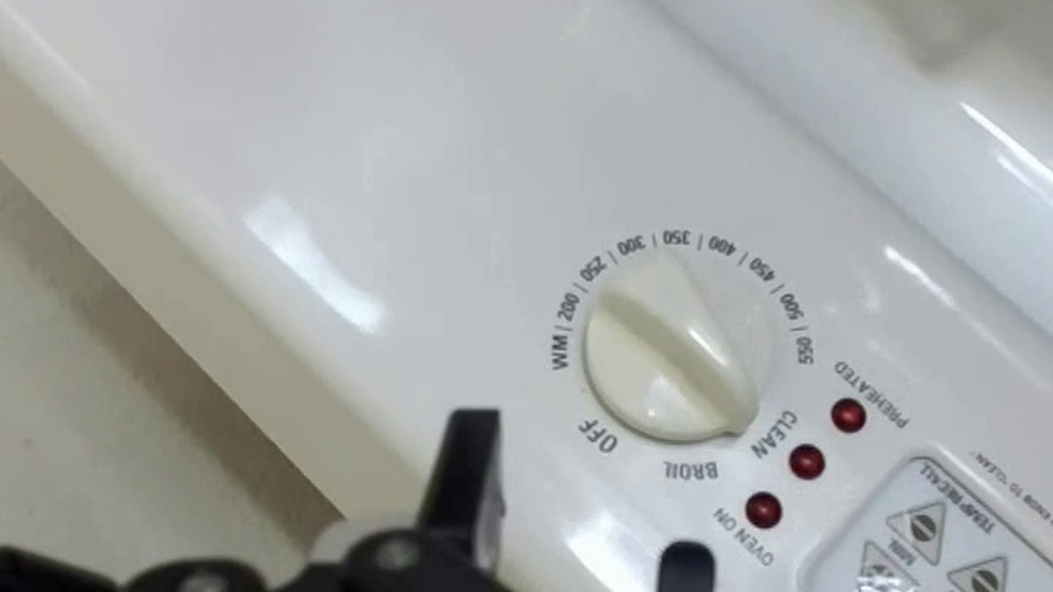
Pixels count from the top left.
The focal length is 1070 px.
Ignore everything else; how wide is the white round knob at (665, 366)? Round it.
0.04 m

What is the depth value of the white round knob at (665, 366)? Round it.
0.28 m

